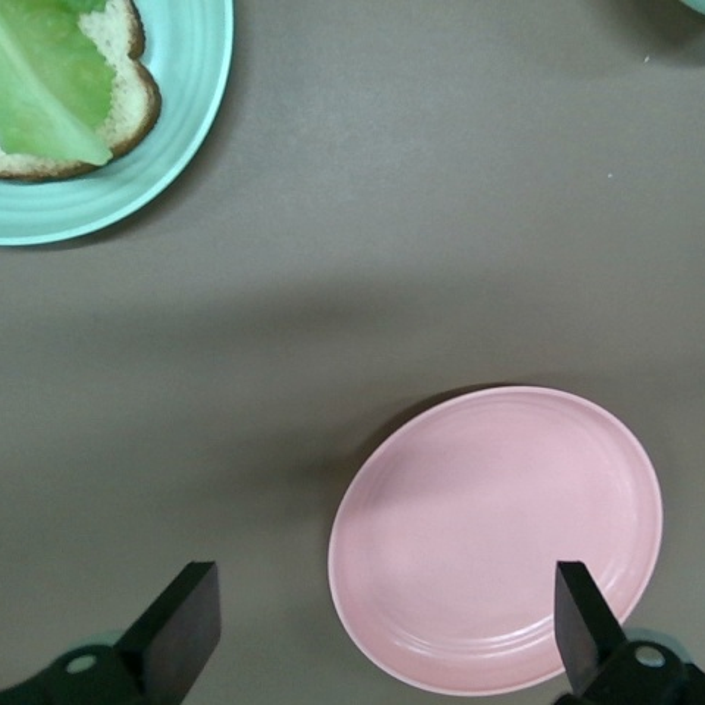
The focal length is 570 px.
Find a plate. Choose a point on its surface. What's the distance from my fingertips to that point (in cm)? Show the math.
Where the fingertips would meet: pixel (388, 574), depth ≈ 16.4 cm
Plate: pixel (510, 481), depth ≈ 34.0 cm
Forward = object depth - fingertip depth = 34.0 - 16.4 = 17.6 cm
Right of the fingertips ≈ 6.1 cm
Down from the fingertips ≈ 1.1 cm
Straight-line distance = sqrt(forward^2 + right^2 + down^2) = sqrt(17.6^2 + 6.1^2 + 1.1^2) = 18.7 cm
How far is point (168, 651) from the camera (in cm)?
12.1
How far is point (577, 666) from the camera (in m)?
0.125
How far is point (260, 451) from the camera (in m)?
0.310
